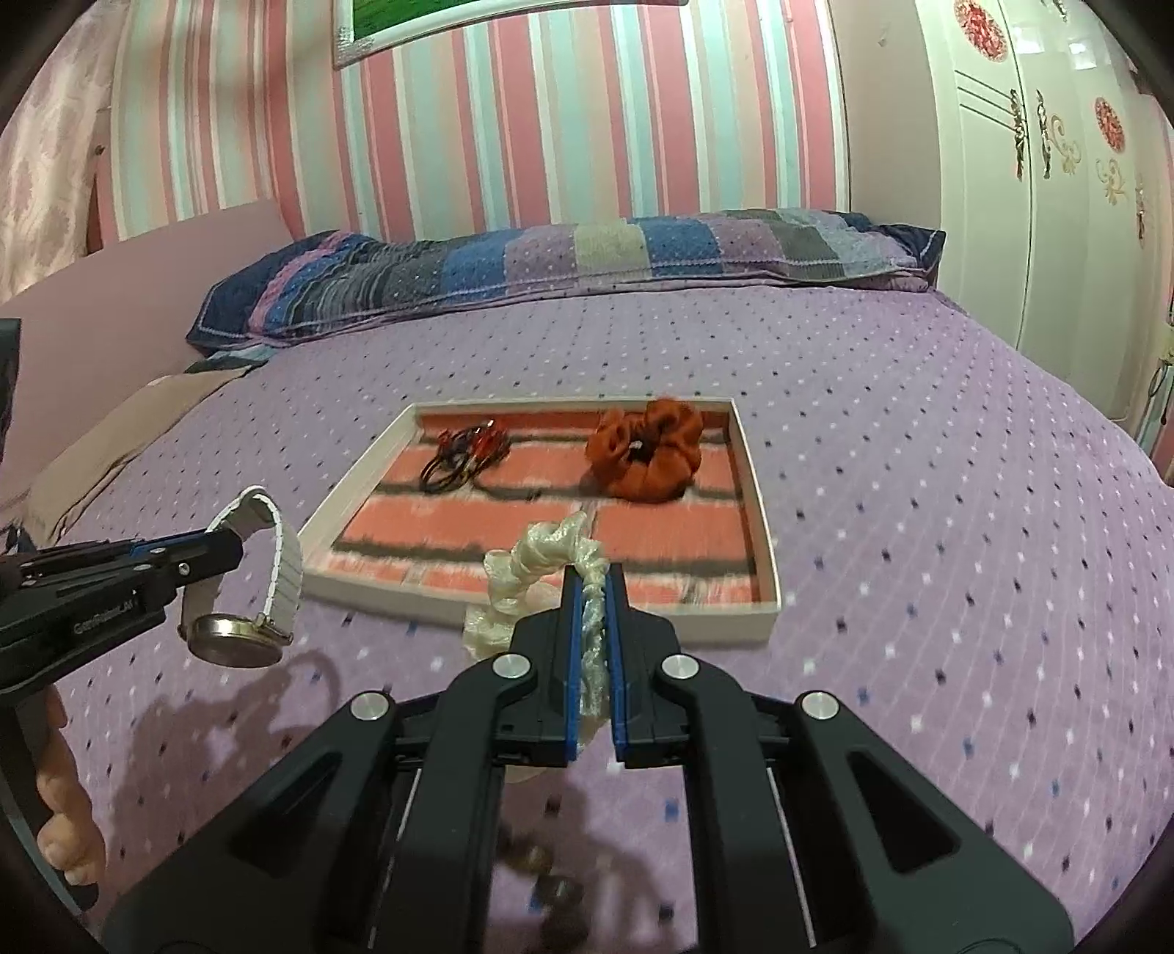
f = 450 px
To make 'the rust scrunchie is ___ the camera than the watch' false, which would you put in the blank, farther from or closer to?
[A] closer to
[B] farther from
[A]
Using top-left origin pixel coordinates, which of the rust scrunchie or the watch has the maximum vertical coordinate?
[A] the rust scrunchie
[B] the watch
[B]
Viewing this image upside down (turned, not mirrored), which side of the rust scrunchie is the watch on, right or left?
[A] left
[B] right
[B]
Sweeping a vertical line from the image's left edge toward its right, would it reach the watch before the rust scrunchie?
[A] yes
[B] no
[A]
